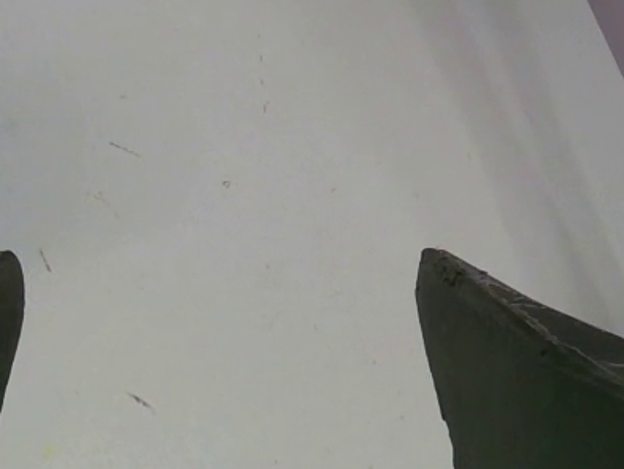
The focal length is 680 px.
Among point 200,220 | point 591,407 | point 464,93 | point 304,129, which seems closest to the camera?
point 591,407

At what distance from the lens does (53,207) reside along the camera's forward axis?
11.04 inches

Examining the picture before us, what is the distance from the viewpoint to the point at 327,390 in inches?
13.95

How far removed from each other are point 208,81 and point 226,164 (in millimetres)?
47

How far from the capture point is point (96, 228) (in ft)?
0.954

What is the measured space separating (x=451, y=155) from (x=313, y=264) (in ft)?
0.529

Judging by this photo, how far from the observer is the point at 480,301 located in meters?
0.119

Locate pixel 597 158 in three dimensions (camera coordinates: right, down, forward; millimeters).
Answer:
(243, -67, 618)

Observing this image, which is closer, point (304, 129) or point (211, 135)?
point (211, 135)

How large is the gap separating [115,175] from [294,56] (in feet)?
0.494

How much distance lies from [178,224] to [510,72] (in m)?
0.353

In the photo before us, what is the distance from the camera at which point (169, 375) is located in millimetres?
297

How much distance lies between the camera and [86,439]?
10.48 inches

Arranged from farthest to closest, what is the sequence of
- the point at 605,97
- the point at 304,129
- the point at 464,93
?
the point at 605,97 > the point at 464,93 > the point at 304,129

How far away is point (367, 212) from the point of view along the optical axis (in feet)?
1.340

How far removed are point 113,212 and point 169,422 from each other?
9.4 centimetres

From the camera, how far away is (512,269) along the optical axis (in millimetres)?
489

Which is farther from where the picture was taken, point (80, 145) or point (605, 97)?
point (605, 97)

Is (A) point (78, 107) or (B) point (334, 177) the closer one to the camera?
(A) point (78, 107)

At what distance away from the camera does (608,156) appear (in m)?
0.634

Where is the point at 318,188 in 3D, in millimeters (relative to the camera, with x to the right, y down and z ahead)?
(2, -26, 388)

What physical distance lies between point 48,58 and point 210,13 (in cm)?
10.5

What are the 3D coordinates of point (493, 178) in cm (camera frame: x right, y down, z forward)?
(12.7, -4.1, 50.5)
